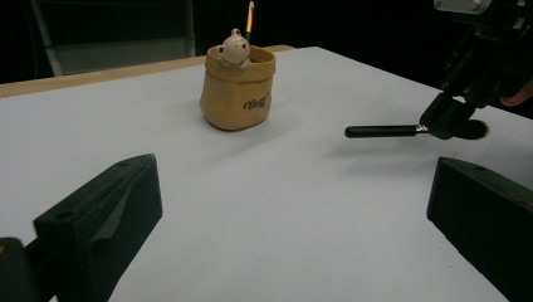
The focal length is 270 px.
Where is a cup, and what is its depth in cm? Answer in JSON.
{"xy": [236, 88], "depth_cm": 28.3}
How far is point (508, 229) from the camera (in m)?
0.07
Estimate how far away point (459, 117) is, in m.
0.26
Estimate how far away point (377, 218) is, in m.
0.23
